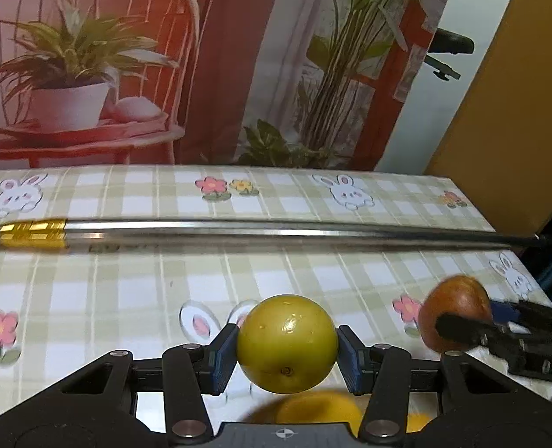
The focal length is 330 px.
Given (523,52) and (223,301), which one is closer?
(223,301)

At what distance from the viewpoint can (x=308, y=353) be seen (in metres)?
0.126

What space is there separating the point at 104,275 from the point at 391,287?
307 mm

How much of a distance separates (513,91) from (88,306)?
2.521ft

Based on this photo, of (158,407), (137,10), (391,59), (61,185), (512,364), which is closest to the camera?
(512,364)

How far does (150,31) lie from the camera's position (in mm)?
440

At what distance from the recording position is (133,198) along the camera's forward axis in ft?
1.196

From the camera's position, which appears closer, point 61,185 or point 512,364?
point 512,364

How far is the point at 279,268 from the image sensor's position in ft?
1.109

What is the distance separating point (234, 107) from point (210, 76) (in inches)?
3.32

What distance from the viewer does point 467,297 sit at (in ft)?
0.671

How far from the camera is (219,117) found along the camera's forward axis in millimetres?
611

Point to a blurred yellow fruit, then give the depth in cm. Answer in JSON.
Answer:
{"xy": [318, 407], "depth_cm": 18.4}

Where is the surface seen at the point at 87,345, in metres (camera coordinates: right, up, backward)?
(-0.153, -0.094, -0.221)

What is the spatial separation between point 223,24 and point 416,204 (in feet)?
1.471

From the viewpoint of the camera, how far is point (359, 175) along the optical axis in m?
0.557

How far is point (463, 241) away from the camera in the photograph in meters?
0.446

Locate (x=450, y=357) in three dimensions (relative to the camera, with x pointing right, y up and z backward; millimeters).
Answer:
(55, -41, -87)
